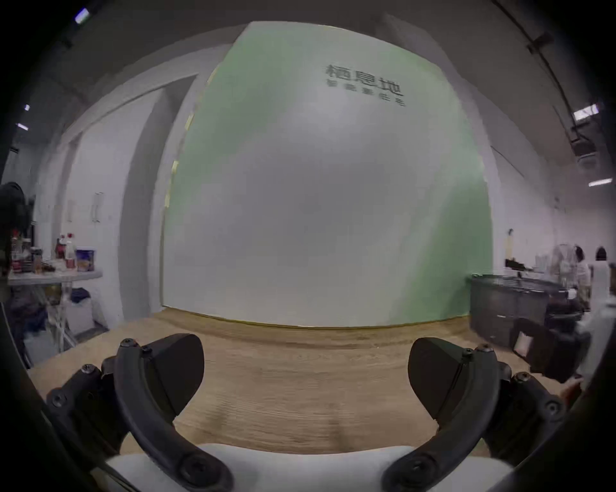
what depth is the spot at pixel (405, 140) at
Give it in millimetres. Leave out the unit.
458

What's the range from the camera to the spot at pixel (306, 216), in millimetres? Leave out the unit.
426

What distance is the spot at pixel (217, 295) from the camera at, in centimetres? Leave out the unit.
40.4

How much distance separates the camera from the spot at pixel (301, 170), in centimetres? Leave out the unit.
42.5

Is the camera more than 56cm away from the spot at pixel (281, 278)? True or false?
false

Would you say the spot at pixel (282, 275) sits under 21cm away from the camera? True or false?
false

